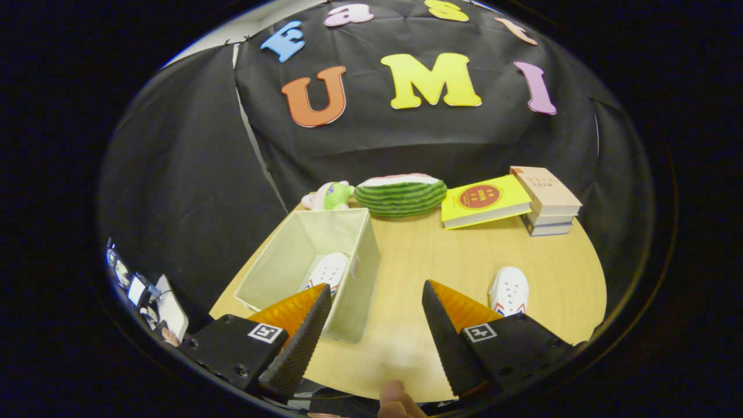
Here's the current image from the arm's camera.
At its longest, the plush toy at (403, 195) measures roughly 0.29 m.
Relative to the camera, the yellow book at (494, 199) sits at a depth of 0.48 m.
